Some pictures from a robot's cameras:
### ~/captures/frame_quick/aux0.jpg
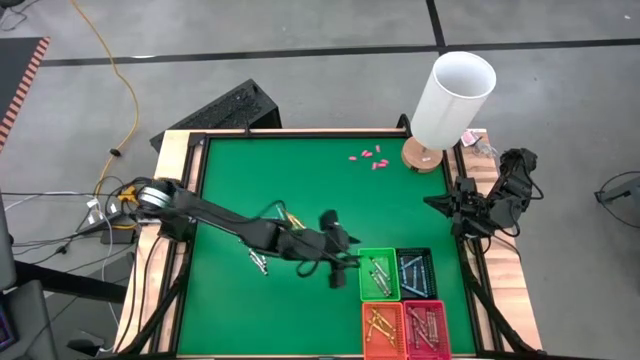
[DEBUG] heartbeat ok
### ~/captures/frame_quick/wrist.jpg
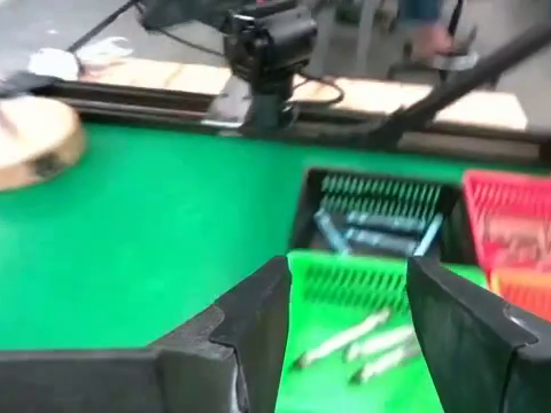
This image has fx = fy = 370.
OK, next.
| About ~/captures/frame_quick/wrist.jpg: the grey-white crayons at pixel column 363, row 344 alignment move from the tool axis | 2.7 cm to the right / 14.2 cm down |
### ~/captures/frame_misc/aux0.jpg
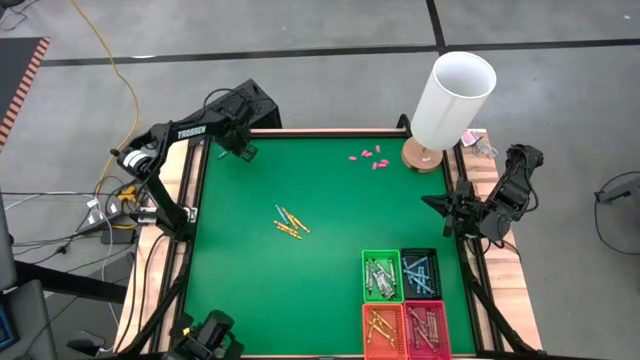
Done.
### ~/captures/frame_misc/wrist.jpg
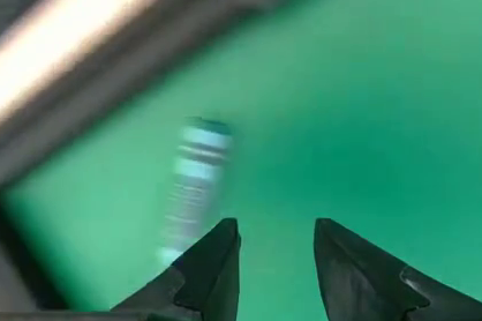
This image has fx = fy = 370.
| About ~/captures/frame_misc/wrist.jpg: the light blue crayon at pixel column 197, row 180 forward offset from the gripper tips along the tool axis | 3.8 cm |
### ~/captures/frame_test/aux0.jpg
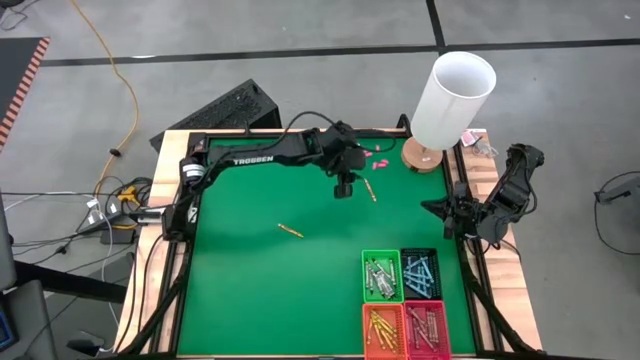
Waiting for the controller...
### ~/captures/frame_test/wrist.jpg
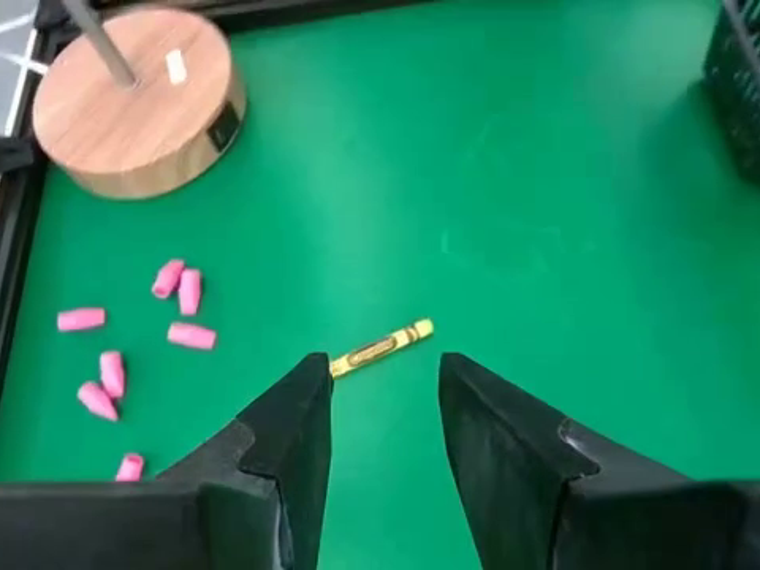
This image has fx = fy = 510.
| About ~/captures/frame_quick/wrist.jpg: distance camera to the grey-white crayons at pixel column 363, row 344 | 28.9 cm |
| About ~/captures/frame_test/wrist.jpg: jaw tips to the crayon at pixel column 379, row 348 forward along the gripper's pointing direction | 15.6 cm |
